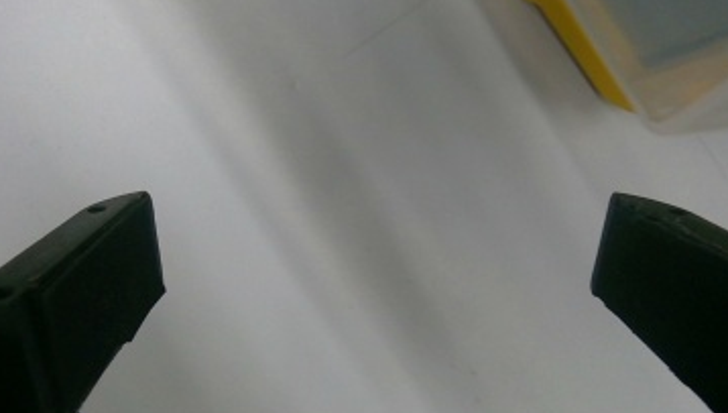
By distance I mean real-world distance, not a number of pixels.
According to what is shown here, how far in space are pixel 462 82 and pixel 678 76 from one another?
92mm

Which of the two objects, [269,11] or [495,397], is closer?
[269,11]

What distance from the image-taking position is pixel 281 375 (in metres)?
0.227

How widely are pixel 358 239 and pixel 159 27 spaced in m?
0.145

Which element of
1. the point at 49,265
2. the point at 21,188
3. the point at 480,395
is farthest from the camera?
the point at 480,395

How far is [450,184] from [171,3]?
0.167 metres

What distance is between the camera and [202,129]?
21.5 centimetres

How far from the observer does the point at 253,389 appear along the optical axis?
22.5cm

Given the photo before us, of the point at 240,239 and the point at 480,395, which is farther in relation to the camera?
the point at 480,395

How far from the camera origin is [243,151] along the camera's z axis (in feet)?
0.718

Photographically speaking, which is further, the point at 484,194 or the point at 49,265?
the point at 484,194

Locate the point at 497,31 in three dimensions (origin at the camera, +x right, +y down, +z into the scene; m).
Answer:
(0.069, -0.091, 0.232)

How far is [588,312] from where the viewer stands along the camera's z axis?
0.247 metres

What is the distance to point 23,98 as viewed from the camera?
0.664 ft

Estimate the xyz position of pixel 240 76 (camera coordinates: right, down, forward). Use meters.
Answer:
(-0.062, -0.065, 0.217)

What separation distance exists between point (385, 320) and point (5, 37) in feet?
0.767

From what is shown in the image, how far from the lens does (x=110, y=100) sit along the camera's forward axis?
0.684 ft

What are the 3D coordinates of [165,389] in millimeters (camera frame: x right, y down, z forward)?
(-100, 92, 219)

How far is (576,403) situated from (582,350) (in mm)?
29

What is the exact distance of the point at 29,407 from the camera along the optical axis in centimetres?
5.5

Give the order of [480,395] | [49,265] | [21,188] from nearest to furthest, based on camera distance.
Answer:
1. [49,265]
2. [21,188]
3. [480,395]

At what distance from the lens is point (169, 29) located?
0.211m

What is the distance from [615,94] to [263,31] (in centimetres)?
17.6
